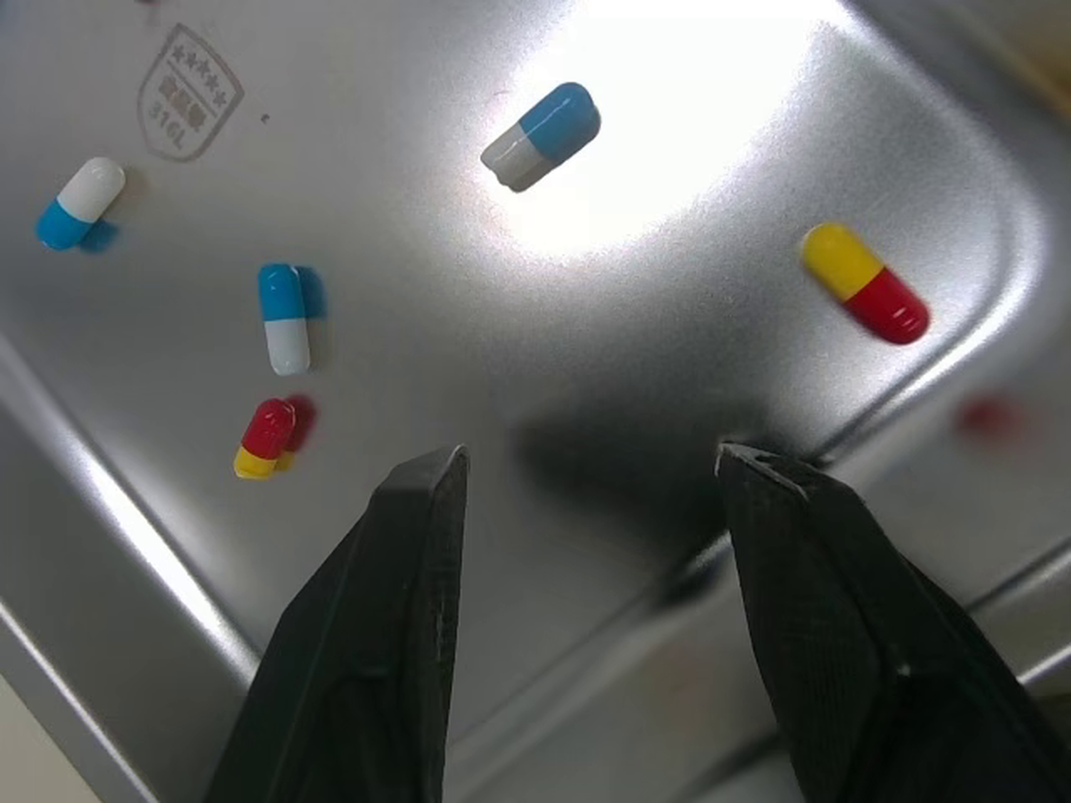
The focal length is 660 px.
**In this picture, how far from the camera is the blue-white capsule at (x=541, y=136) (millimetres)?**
~101 millimetres

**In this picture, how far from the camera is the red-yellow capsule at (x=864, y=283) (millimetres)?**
~91 millimetres

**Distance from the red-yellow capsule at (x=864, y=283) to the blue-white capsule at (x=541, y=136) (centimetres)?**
~5.2 centimetres

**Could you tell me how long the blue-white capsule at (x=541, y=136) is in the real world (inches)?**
~0.8 inches

